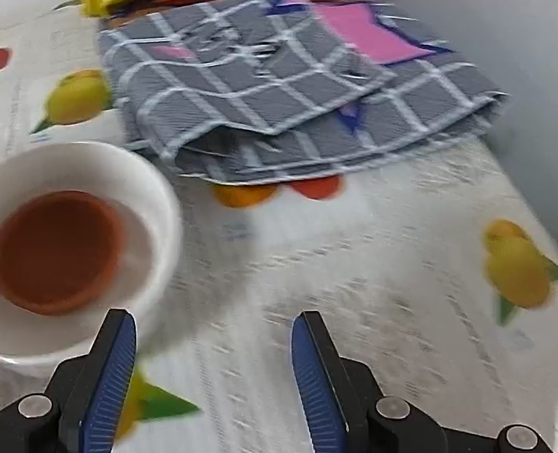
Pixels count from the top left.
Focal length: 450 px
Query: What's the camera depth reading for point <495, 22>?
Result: about 0.400 m
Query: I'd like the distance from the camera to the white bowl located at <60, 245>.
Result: about 0.200 m
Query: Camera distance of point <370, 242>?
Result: about 0.255 m
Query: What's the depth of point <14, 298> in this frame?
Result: about 0.180 m
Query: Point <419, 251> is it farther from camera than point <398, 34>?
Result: no
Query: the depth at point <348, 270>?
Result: about 0.243 m
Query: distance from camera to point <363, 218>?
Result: about 0.266 m
